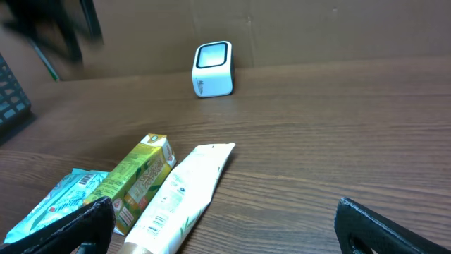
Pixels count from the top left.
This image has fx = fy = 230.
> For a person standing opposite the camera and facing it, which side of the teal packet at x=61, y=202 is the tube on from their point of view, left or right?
left
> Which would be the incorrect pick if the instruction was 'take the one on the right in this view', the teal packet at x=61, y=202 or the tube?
the teal packet
